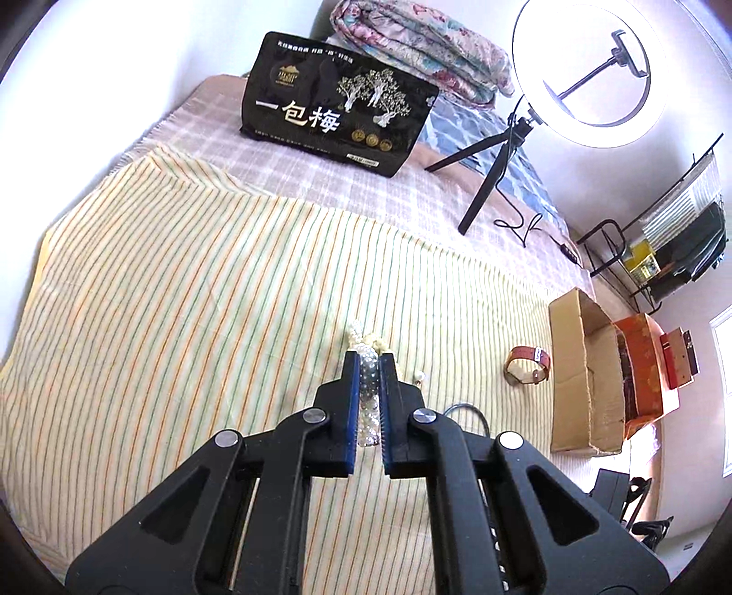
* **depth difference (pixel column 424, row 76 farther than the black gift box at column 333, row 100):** 53.2 cm
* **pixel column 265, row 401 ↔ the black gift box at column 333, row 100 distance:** 33.6 cm
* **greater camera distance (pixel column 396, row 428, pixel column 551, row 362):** Pixel column 551, row 362
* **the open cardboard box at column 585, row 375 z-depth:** 27.4 cm
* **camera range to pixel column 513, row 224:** 49.6 cm
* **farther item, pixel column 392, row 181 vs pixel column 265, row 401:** Pixel column 392, row 181
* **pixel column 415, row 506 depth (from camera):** 18.7 cm
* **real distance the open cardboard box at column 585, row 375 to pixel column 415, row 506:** 26.9 cm
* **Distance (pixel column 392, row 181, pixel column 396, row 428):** 37.1 cm
